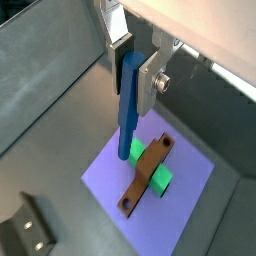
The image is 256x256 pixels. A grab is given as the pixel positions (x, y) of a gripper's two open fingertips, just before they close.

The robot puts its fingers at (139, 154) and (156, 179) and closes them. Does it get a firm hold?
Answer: Yes

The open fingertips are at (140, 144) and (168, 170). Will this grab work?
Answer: Yes

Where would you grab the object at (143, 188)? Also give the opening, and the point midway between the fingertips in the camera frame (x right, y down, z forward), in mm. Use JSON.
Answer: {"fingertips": [[130, 167], [150, 189]], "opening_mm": 52, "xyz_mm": [31, 78, 324]}

